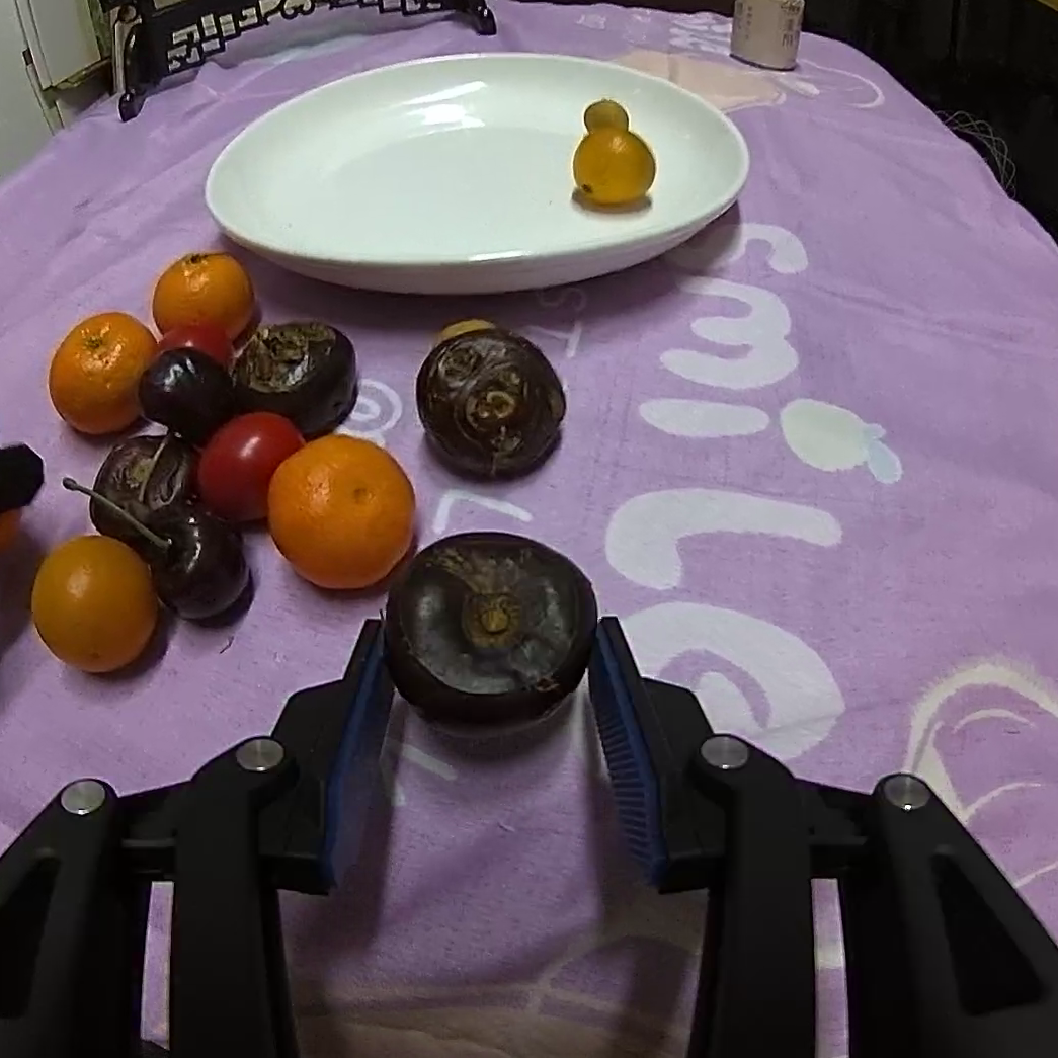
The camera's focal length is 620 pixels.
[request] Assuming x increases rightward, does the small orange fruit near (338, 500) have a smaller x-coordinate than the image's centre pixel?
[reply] yes
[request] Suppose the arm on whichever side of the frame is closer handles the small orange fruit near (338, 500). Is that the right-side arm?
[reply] no
